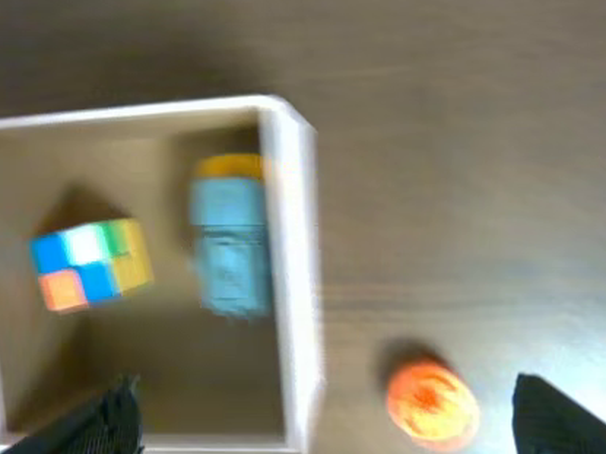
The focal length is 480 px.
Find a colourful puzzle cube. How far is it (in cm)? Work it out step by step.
Position in the image: (89, 259)
Endpoints: (82, 224), (101, 301)
Size in pixels = sqrt((101 - 82)^2 + (301 - 224)^2) = 79 px
Real size ≈ 5.1 cm
Distance from the camera = focal length * real size / size in pixels = 480 * 5.1 / 79 = 31.0 cm
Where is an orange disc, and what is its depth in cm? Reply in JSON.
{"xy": [432, 408], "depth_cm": 31.5}
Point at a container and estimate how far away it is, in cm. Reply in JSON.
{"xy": [95, 165], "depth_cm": 35.5}
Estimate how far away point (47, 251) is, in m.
0.310
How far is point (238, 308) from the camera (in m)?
0.281
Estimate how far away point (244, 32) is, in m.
0.336
